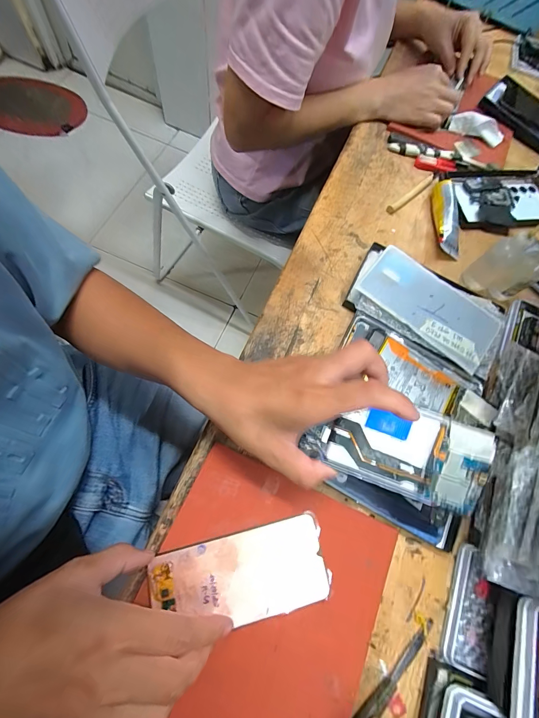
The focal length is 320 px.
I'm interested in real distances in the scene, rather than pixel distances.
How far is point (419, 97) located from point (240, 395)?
519 mm

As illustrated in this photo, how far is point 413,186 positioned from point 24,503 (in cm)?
61.7

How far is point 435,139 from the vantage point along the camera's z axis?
513mm

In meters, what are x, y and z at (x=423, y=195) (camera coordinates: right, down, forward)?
(0.226, -0.241, 0.477)

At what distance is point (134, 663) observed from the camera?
207 mm

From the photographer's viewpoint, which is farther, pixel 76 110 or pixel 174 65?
pixel 76 110

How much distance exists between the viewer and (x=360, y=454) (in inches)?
10.70

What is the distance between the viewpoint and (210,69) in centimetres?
98.7

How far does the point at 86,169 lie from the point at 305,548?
147.8cm

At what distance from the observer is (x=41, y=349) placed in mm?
312

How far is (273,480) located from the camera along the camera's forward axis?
32.2cm

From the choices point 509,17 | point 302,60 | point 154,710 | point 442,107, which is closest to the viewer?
point 154,710

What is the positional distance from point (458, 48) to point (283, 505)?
75.0 centimetres

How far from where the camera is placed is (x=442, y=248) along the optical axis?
43.6 centimetres

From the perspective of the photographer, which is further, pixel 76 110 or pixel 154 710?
pixel 76 110

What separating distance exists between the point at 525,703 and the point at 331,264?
1.413 ft

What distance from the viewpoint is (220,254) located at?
1114 millimetres

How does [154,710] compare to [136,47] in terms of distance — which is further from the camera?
[136,47]

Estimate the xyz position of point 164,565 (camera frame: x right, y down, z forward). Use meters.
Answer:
(-0.092, 0.182, 0.285)

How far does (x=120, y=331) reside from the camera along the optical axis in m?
0.32

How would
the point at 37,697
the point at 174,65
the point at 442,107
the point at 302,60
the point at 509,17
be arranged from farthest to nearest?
the point at 174,65
the point at 509,17
the point at 442,107
the point at 302,60
the point at 37,697

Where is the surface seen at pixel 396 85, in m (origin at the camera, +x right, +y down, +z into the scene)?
(0.184, -0.397, 0.470)

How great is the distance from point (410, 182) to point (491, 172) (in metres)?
0.13
